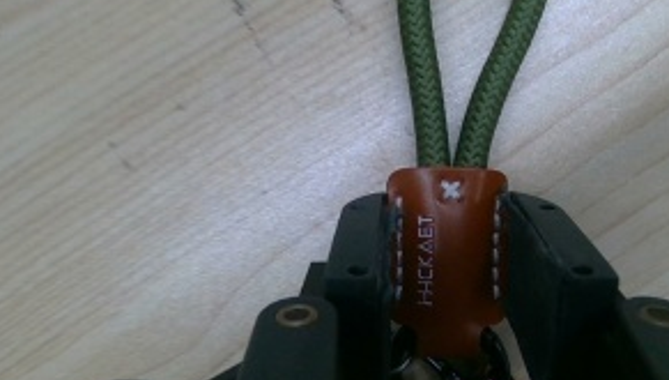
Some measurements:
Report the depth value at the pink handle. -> No pink handle in view, so I can't say.
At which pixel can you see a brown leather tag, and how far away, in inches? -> column 447, row 277, 3.4 inches
